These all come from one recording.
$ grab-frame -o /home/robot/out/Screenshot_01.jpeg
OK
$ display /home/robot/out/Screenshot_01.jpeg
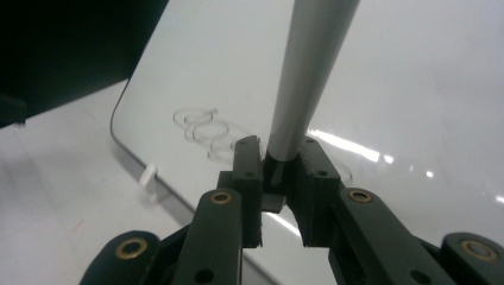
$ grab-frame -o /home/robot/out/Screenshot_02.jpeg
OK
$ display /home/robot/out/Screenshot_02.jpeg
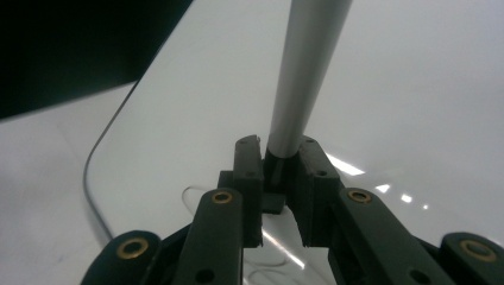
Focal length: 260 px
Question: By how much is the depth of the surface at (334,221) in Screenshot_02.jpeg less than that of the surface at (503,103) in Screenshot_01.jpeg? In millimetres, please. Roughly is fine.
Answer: 41mm

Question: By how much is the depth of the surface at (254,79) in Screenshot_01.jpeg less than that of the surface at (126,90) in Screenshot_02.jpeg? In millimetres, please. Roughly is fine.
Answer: 195mm

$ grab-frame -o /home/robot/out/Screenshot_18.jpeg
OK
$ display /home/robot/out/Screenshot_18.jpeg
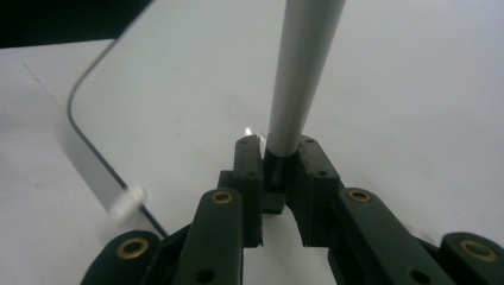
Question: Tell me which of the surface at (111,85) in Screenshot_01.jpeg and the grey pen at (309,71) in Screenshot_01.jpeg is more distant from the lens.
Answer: The surface at (111,85) in Screenshot_01.jpeg

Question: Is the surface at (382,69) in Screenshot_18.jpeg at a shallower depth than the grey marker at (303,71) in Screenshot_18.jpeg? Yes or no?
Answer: No

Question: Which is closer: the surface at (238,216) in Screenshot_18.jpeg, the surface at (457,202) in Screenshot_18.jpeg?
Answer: The surface at (238,216) in Screenshot_18.jpeg

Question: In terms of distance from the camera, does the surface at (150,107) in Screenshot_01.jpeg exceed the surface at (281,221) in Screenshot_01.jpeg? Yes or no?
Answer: Yes

